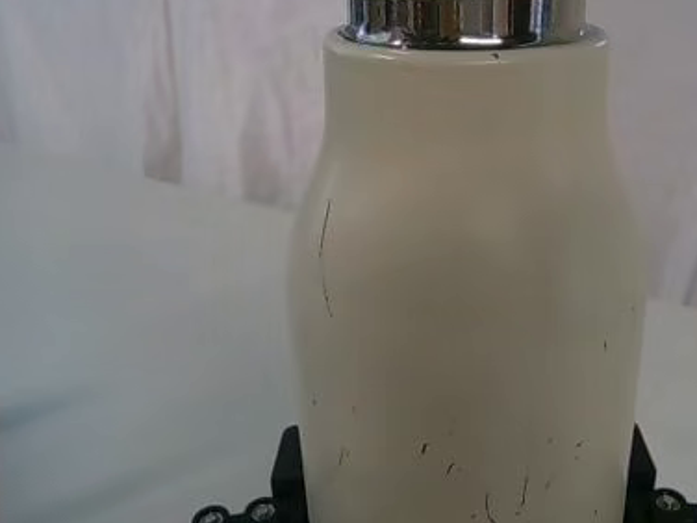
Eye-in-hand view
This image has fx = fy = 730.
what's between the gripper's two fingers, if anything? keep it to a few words a cream bottle with a shiny top
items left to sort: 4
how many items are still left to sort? there are 4 items left to sort.
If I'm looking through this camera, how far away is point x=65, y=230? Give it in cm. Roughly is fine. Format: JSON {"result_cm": 61}
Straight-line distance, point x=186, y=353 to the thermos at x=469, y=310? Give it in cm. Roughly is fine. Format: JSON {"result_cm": 34}
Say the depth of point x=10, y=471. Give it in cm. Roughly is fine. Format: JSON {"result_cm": 35}
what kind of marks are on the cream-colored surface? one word scratches
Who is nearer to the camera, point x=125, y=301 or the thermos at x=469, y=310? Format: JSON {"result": "thermos at x=469, y=310"}
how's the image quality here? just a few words a bit soft, dull lighting
